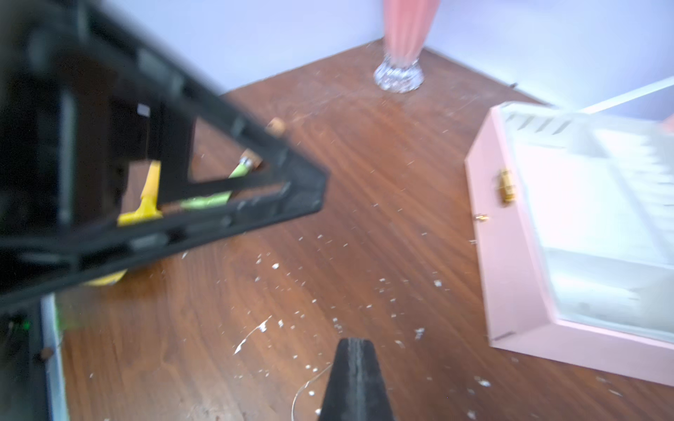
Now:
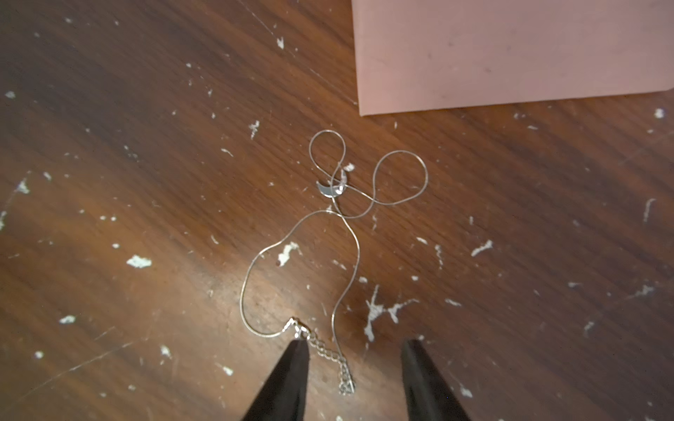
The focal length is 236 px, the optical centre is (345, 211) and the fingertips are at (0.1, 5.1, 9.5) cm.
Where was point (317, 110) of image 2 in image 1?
[460, 332]
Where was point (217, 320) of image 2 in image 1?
out of view
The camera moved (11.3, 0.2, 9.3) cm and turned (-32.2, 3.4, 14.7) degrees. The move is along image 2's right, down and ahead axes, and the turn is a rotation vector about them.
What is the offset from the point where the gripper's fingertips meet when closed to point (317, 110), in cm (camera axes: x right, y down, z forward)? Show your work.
Same point in image 1: (460, 332)
Lens distortion: small
Corrected for the turn = (460, 332) rotated by (32.2, -3.4, -14.7) degrees = (443, 163)
Disparity in x = 443 - 317 = 126 px
Pixels from centre = 443 - 345 = 98 px
Depth = (focal length × move right - pixels from centre × move ahead) / disparity = (236 × 11.3 - 98 × 9.3) / 126 = (2666.8 - 911.4) / 126 = 1755.4 / 126 = 13.9 cm
Right of the camera ≈ -1.7 cm
Down from the camera ≈ -5.6 cm
Offset = (right, down, depth) - fingertips = (-1.7, -5.6, 13.9) - (0.1, 5.1, 9.5) = (-1.8, -10.7, 4.4) cm
Between the fingers? no
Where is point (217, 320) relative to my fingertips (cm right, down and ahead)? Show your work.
Same point in image 1: out of view, so can't triangulate
Depth by eye ≈ 13.0 cm
Right of the camera ≈ -7.1 cm
Down from the camera ≈ 5.6 cm
Offset = (right, down, depth) - fingertips = (-7.1, 5.6, 13.0) - (0.1, 5.1, 9.5) = (-7.2, 0.5, 3.5) cm
Between the fingers? no
